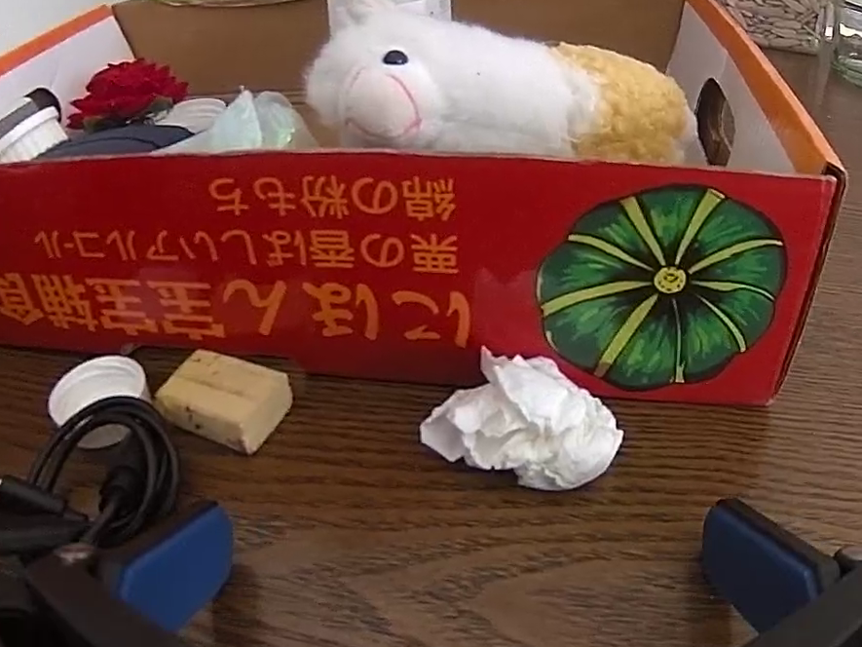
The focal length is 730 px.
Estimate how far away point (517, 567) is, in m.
0.15
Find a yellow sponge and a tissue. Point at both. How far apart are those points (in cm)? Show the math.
Yellow sponge: pixel (227, 399), depth ≈ 17.9 cm
Tissue: pixel (530, 422), depth ≈ 16.3 cm
Offset across the image ≈ 7.6 cm
Depth offset = 17.9 - 16.3 = 1.6 cm
Distance = √(offset across the image² + depth offset²) = √(7.6² + 1.6²) = 7.8 cm
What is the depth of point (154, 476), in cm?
16.1
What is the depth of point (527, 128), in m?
0.20
